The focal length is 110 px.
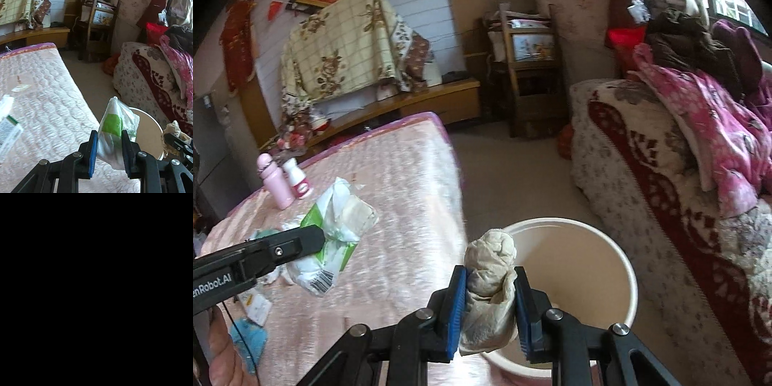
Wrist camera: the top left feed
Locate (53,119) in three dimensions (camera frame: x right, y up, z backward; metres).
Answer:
(-0.104, -0.054, -0.251)

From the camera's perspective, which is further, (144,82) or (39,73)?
(144,82)

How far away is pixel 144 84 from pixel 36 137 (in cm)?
68.9

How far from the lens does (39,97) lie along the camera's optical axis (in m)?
0.292

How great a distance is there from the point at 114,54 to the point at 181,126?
132.8 centimetres

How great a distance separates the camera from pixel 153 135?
40.6 cm

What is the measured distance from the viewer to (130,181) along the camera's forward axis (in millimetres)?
170

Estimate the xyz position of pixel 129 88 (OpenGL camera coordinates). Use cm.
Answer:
(26.3, 6.3, -86.9)

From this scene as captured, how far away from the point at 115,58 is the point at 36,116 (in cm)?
120.2

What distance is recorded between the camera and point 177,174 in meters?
0.041

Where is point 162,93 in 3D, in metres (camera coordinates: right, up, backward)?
(0.383, 0.023, -0.566)

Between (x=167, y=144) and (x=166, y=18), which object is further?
(x=166, y=18)

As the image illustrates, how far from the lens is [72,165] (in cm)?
6.2

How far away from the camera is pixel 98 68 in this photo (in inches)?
53.51

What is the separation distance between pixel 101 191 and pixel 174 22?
1.758 meters

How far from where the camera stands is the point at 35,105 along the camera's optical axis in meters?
0.269

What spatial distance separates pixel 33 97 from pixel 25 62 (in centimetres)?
25.4

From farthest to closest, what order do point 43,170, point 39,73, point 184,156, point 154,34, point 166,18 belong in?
1. point 166,18
2. point 154,34
3. point 39,73
4. point 184,156
5. point 43,170

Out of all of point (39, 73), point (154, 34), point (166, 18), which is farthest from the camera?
point (166, 18)

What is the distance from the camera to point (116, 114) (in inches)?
4.72

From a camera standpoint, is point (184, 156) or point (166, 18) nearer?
point (184, 156)

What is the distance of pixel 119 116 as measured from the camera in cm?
11.8

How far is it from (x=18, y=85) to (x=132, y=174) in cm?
39.7
